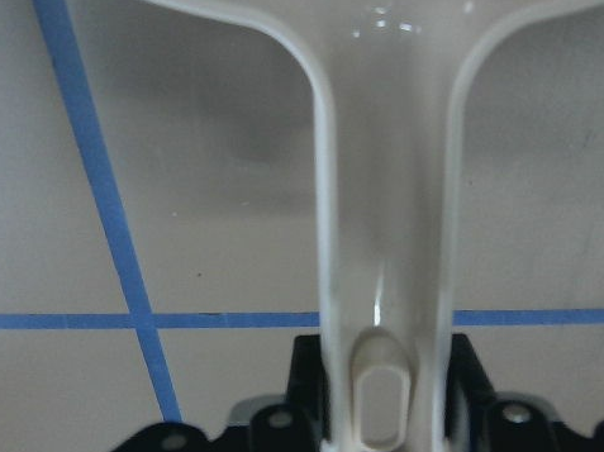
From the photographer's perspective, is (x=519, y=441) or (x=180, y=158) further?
(x=180, y=158)

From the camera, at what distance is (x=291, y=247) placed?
240mm

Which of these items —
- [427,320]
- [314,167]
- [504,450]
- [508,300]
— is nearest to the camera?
[504,450]

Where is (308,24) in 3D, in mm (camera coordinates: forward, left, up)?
(158, -2, 54)

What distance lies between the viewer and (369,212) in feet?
0.540

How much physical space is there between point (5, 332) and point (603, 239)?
262 millimetres

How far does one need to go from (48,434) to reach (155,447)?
0.260 m

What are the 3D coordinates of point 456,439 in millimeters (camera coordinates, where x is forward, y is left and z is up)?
(134, -35, -49)

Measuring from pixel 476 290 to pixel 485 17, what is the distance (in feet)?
0.433

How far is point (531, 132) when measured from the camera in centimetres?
20.3

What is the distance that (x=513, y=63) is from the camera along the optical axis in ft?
0.616

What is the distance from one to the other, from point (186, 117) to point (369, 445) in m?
0.121

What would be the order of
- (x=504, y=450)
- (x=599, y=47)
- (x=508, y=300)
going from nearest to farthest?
(x=504, y=450) → (x=599, y=47) → (x=508, y=300)

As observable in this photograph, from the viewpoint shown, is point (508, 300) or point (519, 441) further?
point (508, 300)

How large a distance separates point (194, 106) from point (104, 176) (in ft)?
0.152

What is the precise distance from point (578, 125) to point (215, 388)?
0.205 metres

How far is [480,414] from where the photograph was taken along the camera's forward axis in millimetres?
113

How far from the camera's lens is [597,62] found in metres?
0.186

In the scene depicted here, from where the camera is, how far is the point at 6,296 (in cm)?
26.2

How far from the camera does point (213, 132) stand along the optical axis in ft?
0.683

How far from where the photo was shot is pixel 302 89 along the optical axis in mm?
197

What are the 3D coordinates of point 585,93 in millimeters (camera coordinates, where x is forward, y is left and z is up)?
(193, -95, 45)

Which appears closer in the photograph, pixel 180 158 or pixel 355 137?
pixel 355 137
